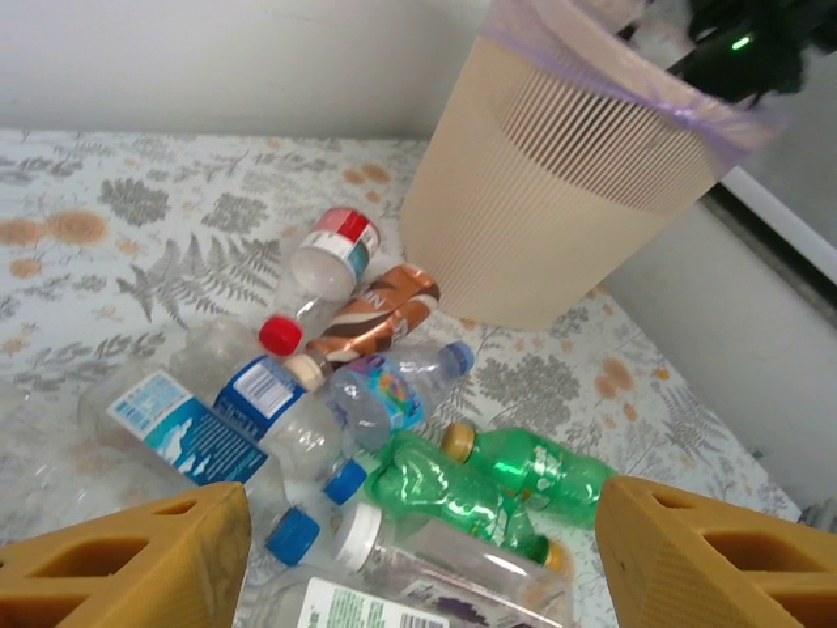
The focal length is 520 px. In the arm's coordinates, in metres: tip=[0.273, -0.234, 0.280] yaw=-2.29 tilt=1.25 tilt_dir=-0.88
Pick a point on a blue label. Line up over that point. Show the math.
Blue label: pixel (263, 389)
Spot straight below the gripper: below the image
Error right in the image ≈ -0.015 m
Error up in the image ≈ 0.163 m
Image right, in the arm's axes = (cos(yaw), sin(yaw)) = (cos(-2.29), sin(-2.29)) = (-0.659, -0.752)
Image up, in the arm's axes = (-sin(yaw), cos(yaw)) = (0.752, -0.659)
Move = error right × image right + error up × image up = -0.015 × (-0.659, -0.752) + 0.163 × (0.752, -0.659) = (0.132, -0.096) m
New position = tip + move = (0.273, -0.234) + (0.132, -0.096) = (0.405, -0.330) m
Distance to move = √(0.132² + (-0.096)²) = 0.163 m
Lined up before the move (within 0.02 m)? 0.163 ≥ 0.02, so no
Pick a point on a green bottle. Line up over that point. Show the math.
Green bottle: pixel (416, 478)
Spot straight below the gripper: below the image
Error right in the image ≈ 0.099 m
Error up in the image ≈ 0.125 m
Image right, in the arm's axes = (cos(yaw), sin(yaw)) = (cos(-2.29), sin(-2.29)) = (-0.659, -0.752)
Image up, in the arm's axes = (-sin(yaw), cos(yaw)) = (0.752, -0.659)
Move = error right × image right + error up × image up = 0.099 × (-0.659, -0.752) + 0.125 × (0.752, -0.659) = (0.029, -0.157) m
New position = tip + move = (0.273, -0.234) + (0.029, -0.157) = (0.302, -0.391) m
Distance to move = √(0.029² + (-0.157)²) = 0.160 m
Lined up before the move (within 0.02 m)? 0.160 ≥ 0.02, so no
